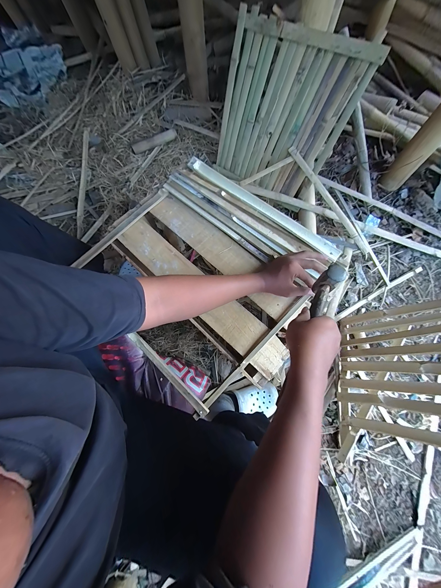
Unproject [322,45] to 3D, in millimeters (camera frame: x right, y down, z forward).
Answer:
(318, -776, 602)

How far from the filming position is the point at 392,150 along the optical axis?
36.85 inches

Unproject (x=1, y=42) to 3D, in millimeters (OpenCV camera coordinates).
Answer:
(-1289, -1482, 1138)

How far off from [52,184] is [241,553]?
135.6cm

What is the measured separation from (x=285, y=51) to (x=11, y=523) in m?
1.120

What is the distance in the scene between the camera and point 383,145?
0.939 meters

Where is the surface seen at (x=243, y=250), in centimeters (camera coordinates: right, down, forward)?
(6.2, -11.8, 52.8)

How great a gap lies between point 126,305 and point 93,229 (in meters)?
0.808

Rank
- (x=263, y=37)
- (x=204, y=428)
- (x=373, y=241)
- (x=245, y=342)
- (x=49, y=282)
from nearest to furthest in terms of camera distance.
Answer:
(x=49, y=282), (x=204, y=428), (x=245, y=342), (x=263, y=37), (x=373, y=241)

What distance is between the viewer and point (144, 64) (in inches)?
46.65

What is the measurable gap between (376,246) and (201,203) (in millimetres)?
837

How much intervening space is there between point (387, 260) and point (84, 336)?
111.9 cm

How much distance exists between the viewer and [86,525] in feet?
0.585

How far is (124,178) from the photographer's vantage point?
0.955m

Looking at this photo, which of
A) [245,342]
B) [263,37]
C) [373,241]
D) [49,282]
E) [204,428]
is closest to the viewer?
[49,282]

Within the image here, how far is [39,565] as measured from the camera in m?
0.136

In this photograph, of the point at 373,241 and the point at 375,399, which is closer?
the point at 375,399

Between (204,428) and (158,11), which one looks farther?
(158,11)

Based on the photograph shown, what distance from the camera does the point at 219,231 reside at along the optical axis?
54.2 centimetres

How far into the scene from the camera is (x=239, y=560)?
0.197m

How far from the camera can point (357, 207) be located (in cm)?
92.3

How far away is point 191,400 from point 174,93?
139.6 centimetres

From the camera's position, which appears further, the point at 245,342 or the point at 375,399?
the point at 375,399
